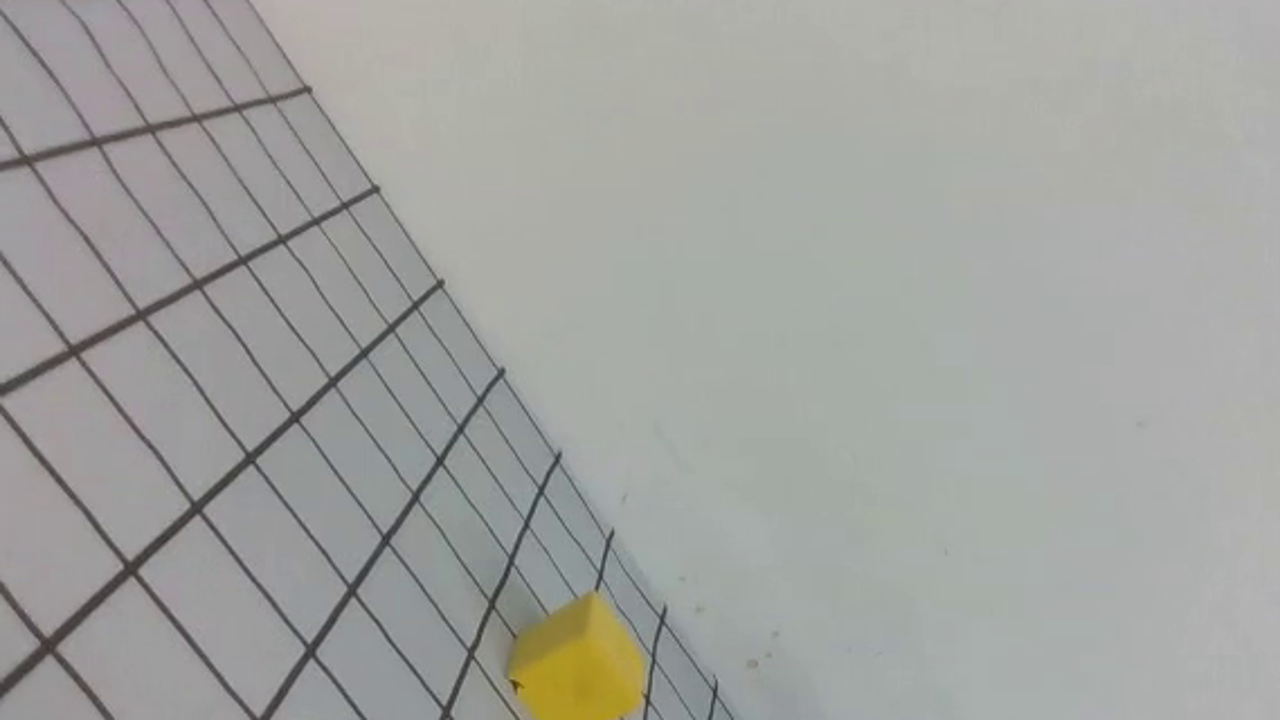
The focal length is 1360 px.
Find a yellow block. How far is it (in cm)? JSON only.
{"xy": [577, 667], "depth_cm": 46.6}
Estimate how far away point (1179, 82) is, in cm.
59.4
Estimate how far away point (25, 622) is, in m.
0.276
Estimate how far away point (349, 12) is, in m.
0.578
